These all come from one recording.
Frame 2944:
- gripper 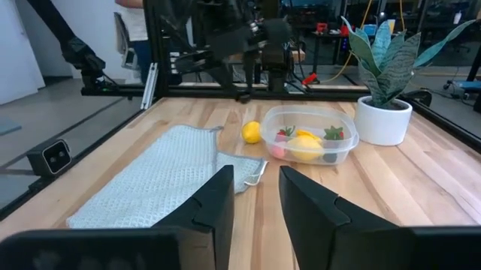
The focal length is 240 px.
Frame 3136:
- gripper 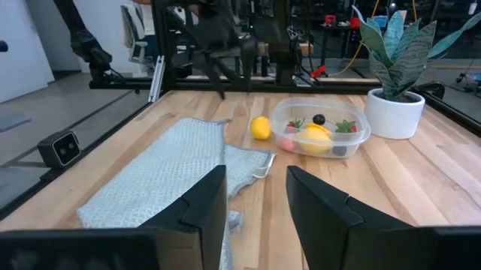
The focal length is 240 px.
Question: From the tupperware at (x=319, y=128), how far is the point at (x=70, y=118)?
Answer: 3.13 metres

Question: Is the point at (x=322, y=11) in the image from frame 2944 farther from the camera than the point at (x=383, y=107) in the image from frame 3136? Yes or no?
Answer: yes

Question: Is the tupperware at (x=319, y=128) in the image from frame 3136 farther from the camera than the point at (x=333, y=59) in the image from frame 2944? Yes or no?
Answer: no

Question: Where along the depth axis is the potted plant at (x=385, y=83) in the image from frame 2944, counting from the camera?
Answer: 0.44 metres

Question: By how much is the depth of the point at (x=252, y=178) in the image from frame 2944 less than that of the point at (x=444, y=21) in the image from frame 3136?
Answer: 3.34 metres

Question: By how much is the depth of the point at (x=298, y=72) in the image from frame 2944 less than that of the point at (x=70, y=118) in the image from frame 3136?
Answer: 2.03 metres

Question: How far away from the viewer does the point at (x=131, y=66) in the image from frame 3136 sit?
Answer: 3.77 metres

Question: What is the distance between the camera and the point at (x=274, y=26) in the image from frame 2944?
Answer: 0.35 metres

